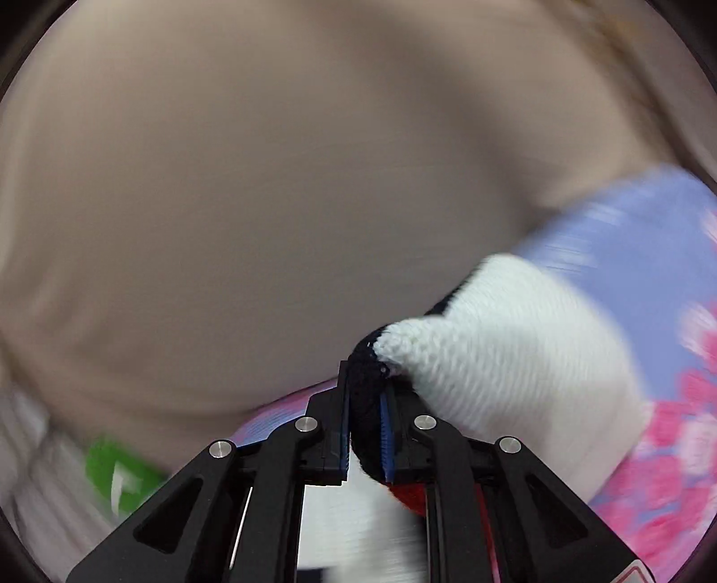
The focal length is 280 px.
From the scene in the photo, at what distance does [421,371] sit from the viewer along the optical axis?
103mm

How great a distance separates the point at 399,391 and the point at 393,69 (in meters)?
0.223

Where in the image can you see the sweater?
(501, 350)

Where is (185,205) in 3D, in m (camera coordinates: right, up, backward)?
(-0.156, 0.087, -0.205)

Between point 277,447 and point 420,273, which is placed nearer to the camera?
point 277,447

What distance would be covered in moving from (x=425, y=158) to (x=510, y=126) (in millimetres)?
89

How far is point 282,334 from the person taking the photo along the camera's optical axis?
281 mm

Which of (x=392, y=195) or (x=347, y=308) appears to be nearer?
(x=392, y=195)

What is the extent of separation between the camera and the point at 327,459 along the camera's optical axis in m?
0.069

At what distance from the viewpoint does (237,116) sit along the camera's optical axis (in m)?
0.172

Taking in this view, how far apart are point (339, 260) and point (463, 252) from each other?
0.379 feet

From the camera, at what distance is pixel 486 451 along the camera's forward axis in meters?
0.070

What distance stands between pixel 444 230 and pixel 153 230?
280 mm

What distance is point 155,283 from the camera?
24.1cm

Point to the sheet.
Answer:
[649,470]

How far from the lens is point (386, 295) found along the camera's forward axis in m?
0.264

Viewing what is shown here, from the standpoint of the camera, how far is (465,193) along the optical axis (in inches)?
8.40

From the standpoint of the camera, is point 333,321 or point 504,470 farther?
point 333,321

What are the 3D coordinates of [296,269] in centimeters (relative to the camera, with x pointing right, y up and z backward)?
(-5.5, 3.0, -24.3)
